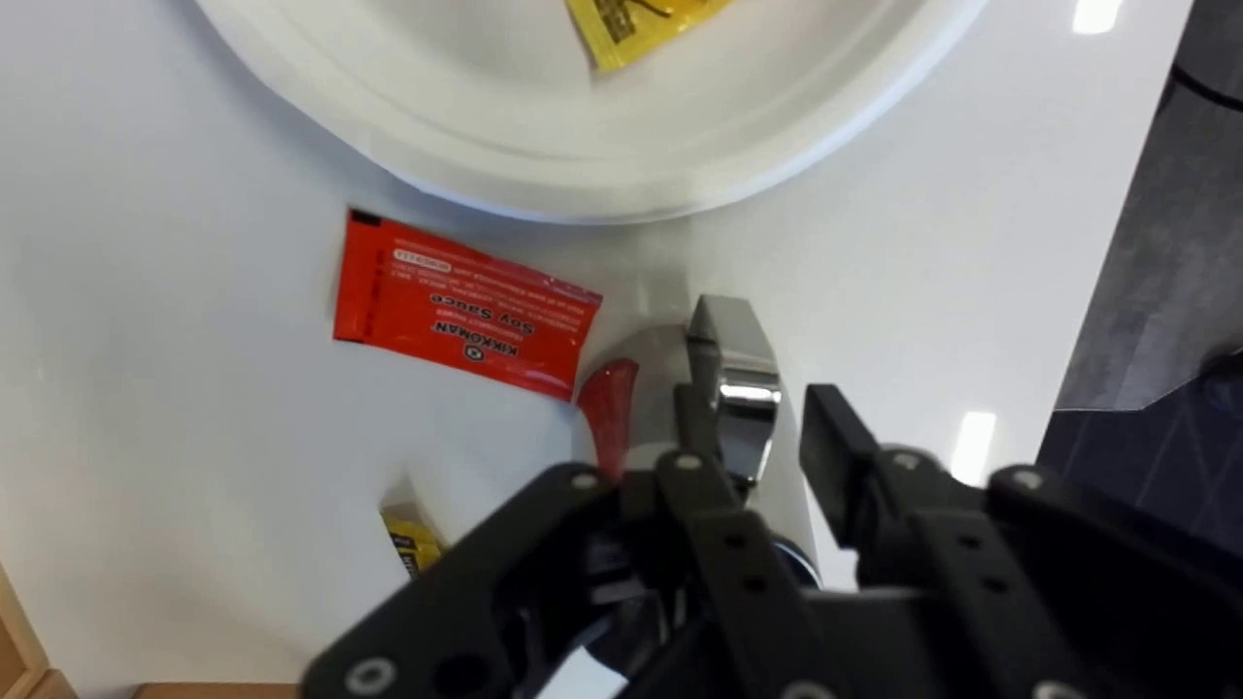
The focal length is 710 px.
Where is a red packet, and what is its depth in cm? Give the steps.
Location: (438, 302)
Edges: (341, 273), (581, 345)
Size in the image = √((581 - 341)² + (345 - 273)²) = 251 px
Physical size ≈ 8.3 cm
Distance = focal length · physical size / size in the image = 710 · 8.3 / 251 = 23.5 cm
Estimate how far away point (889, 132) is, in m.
0.212
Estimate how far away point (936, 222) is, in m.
0.225
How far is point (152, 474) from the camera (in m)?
0.285
